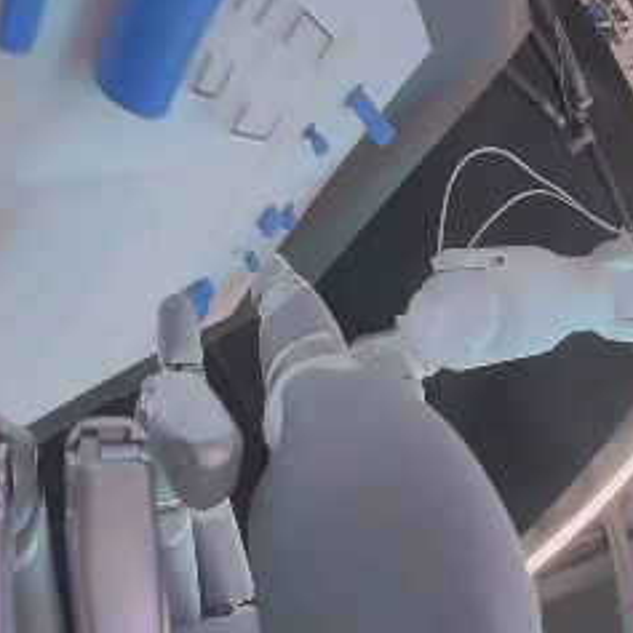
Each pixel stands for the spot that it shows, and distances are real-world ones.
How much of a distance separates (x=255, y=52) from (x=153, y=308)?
0.731 feet

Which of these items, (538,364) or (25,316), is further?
(538,364)

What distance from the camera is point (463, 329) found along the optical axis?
1.233ft

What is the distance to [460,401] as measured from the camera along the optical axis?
44.08 inches

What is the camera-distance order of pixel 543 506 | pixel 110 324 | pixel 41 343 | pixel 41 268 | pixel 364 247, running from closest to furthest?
pixel 41 268, pixel 41 343, pixel 110 324, pixel 364 247, pixel 543 506

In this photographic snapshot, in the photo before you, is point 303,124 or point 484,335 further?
point 484,335

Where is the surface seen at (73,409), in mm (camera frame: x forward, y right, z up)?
(323, -260, -73)

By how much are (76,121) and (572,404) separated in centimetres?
133.3

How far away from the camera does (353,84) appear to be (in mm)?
291

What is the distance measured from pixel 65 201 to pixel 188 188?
0.300ft

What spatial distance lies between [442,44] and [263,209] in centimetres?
25.0

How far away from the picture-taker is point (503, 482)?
110.5cm

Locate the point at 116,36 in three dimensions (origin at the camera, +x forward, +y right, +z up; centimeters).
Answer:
(10.4, -6.6, 8.4)

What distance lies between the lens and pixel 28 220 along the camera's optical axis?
13.8 centimetres

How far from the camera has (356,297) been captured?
89.4cm

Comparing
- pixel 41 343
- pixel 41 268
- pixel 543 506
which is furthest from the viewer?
pixel 543 506

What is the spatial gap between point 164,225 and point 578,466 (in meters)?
1.36

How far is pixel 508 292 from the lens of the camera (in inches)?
15.36

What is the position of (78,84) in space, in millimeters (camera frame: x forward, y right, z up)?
(117, -91, 80)

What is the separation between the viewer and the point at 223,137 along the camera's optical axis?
0.22 m

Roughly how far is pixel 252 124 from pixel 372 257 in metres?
0.68

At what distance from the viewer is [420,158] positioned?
744 mm

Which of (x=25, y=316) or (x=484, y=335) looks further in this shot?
(x=484, y=335)
